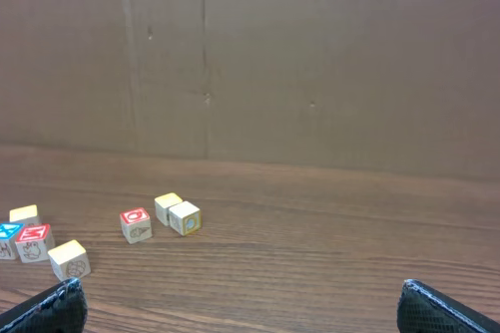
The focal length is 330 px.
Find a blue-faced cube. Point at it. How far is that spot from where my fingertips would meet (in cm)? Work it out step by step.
Where the fingertips would meet: at (238, 296), depth: about 9.5 cm
Blue-faced cube: at (1, 237), depth: about 36.5 cm
Forward = object depth - fingertip depth = 36.5 - 9.5 = 27.0 cm
Right of the fingertips: about -27.1 cm
Down from the fingertips: about 3.3 cm
Straight-line distance = sqrt(forward^2 + right^2 + down^2) = sqrt(27.0^2 + (-27.1)^2 + 3.3^2) = 38.4 cm
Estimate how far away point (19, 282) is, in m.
0.344
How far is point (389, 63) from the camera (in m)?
0.530
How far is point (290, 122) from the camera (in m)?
0.598
